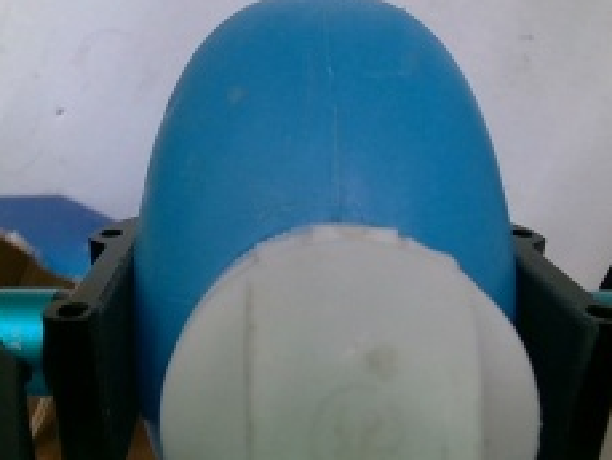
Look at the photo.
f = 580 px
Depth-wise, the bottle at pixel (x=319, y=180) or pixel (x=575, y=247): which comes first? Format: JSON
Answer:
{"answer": "bottle at pixel (x=319, y=180)"}
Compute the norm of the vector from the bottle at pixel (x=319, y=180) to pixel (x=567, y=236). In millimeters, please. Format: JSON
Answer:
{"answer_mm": 386}
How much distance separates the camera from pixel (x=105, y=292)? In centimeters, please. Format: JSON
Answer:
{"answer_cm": 7.9}
